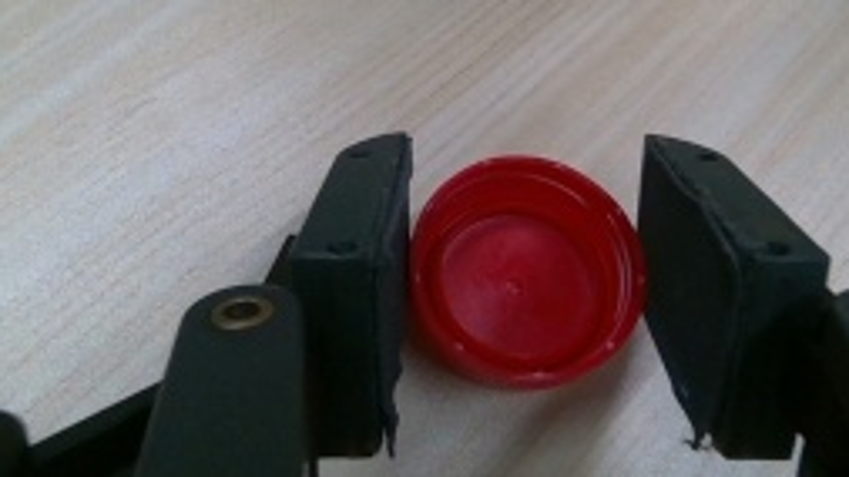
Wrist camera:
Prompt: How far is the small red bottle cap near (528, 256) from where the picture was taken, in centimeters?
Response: The estimated depth of the small red bottle cap near (528, 256) from the camera is 9.1 centimeters.

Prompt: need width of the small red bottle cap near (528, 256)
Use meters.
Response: The small red bottle cap near (528, 256) is roughly 0.028 meters across.

